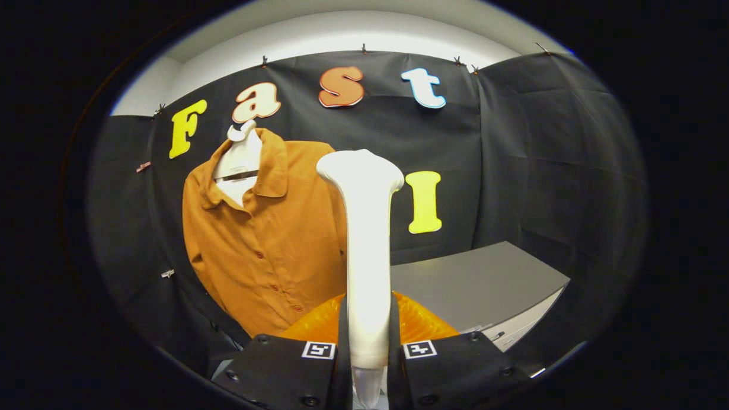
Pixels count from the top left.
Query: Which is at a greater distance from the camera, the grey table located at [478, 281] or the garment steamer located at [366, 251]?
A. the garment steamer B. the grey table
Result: B. the grey table
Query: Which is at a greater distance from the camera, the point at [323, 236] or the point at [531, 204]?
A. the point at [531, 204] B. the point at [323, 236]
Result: A. the point at [531, 204]
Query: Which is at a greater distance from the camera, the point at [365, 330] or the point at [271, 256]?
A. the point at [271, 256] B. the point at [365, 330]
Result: A. the point at [271, 256]
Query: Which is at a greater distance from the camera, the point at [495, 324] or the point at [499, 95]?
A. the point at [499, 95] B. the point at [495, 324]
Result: A. the point at [499, 95]
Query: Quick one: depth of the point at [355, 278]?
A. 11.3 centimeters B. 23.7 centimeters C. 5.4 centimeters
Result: A. 11.3 centimeters
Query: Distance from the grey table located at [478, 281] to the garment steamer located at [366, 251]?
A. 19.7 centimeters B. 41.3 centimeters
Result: B. 41.3 centimeters
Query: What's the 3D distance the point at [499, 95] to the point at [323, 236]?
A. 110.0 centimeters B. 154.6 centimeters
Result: A. 110.0 centimeters
